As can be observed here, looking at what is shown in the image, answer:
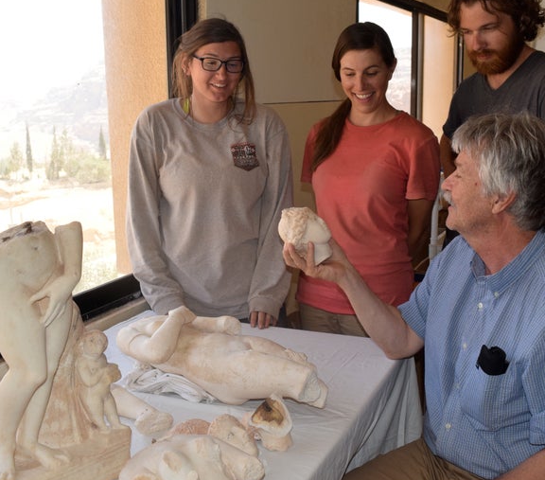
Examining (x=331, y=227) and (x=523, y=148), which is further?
(x=331, y=227)

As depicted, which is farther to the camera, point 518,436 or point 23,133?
point 23,133

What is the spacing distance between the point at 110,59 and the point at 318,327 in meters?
1.54

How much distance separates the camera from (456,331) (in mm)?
1748

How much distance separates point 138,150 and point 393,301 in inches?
42.8

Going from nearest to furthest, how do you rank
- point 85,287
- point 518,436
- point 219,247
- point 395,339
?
1. point 518,436
2. point 395,339
3. point 219,247
4. point 85,287

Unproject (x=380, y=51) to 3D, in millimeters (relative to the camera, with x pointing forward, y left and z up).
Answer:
(2430, -398, 691)

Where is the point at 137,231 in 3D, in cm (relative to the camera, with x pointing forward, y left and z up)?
(224, 46, 3)

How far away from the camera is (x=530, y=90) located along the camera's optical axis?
2.20 m

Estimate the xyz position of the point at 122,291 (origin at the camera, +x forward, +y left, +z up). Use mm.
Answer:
(2833, 645, -220)

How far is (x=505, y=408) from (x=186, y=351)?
0.79 m

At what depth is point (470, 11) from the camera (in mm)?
2242

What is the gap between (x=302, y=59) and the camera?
153 inches

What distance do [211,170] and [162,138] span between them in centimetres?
21

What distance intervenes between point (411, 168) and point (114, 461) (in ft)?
5.20

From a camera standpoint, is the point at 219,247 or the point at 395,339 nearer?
the point at 395,339

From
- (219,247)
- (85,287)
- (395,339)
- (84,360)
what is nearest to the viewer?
(84,360)

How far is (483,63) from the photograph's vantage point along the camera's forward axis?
90.7 inches

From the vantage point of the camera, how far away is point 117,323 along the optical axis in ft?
8.61

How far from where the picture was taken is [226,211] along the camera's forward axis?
2267 mm

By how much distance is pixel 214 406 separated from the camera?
1.64 metres

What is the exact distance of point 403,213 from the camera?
2.54m

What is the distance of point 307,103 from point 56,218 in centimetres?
183
